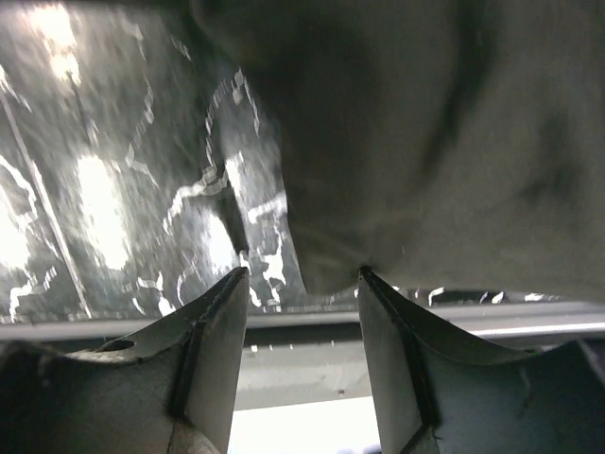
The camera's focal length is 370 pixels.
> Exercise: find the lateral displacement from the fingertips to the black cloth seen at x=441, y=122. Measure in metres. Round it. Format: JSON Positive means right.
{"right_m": 0.03}
